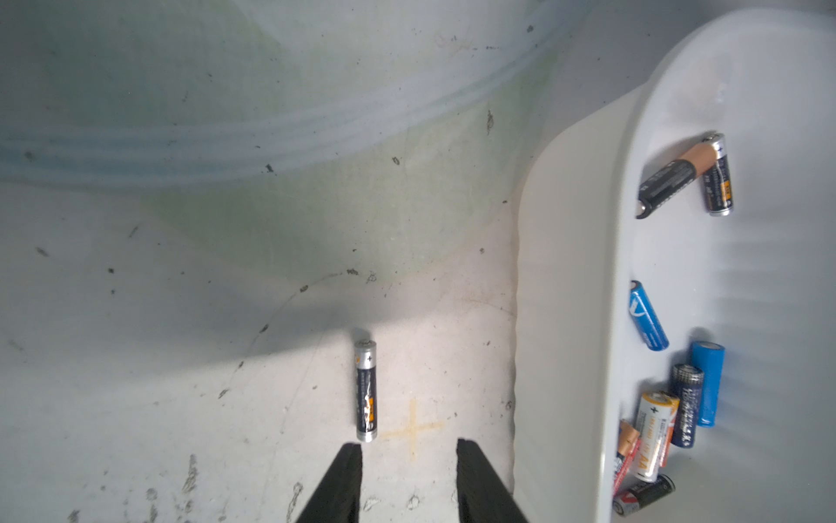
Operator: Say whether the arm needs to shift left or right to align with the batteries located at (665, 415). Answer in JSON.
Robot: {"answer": "right"}
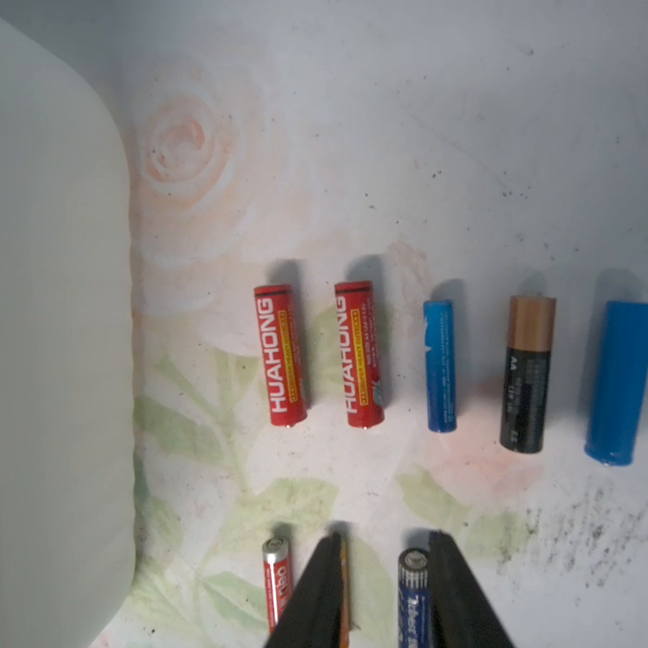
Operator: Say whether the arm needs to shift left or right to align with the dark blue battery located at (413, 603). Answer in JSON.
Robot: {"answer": "right"}
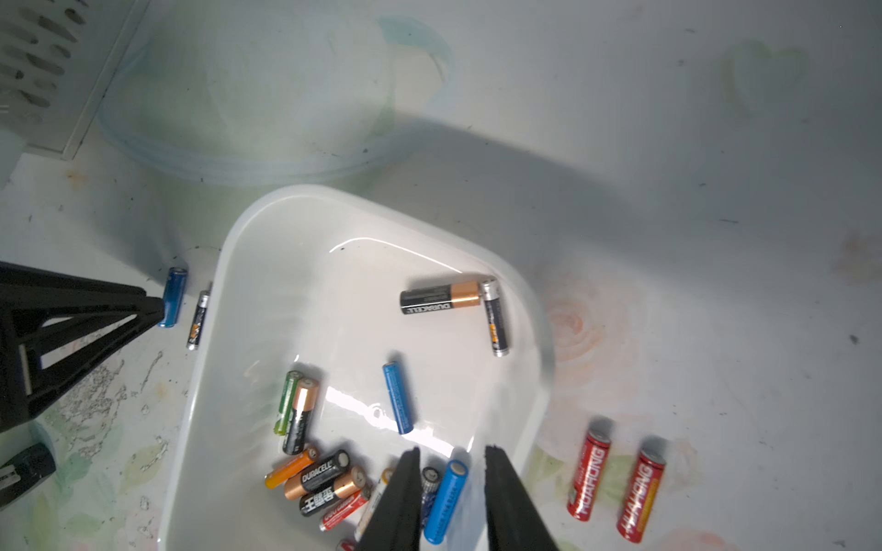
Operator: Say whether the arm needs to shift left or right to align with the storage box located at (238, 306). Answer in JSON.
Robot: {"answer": "left"}
